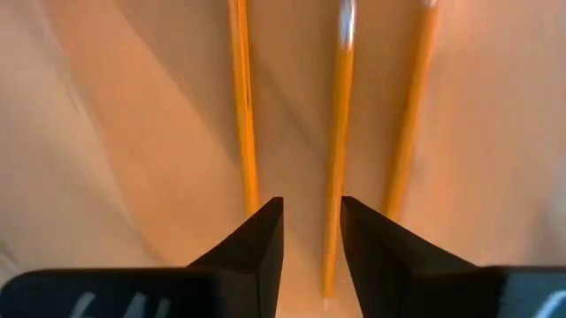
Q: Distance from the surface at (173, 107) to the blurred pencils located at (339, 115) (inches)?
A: roughly 3.1 inches
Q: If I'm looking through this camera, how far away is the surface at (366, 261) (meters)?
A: I'd say 0.080 meters.
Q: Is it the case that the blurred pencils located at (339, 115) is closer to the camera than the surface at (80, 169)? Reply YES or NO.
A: YES.
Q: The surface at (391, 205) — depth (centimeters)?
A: Around 14.9 centimeters.
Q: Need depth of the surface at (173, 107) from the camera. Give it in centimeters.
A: Depth: 13.9 centimeters.
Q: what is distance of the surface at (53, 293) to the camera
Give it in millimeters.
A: The surface at (53, 293) sits about 36 millimeters away.
